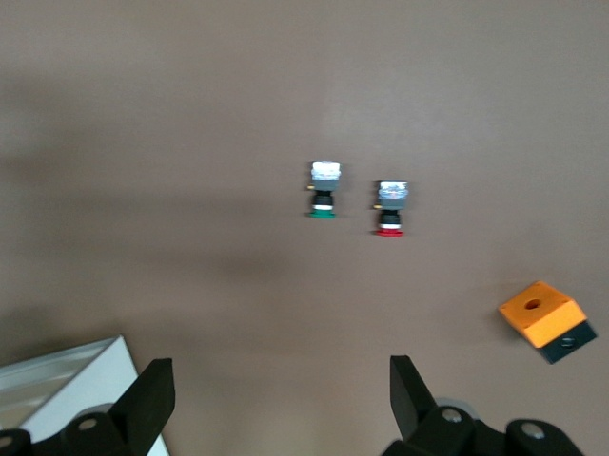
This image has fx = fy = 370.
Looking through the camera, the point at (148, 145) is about 0.53 metres away.
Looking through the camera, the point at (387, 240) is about 0.54 metres away.
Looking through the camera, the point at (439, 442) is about 0.09 metres away.
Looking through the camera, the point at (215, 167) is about 0.53 metres away.
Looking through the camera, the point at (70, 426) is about 0.10 metres away.
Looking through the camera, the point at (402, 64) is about 0.49 metres away.
